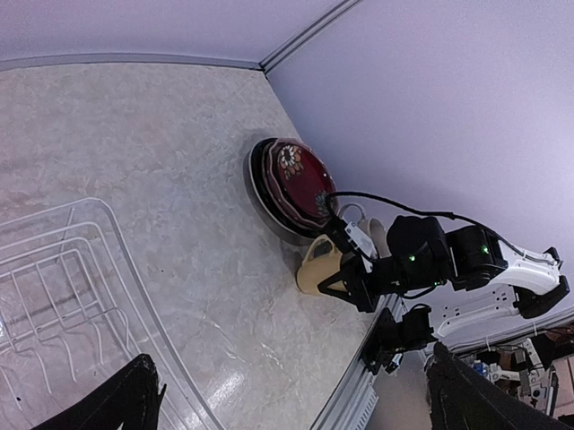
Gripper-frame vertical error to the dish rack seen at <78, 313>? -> 5 in down.
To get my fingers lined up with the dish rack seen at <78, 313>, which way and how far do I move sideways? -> 9 in left.
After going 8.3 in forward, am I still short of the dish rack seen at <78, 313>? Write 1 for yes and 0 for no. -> 0
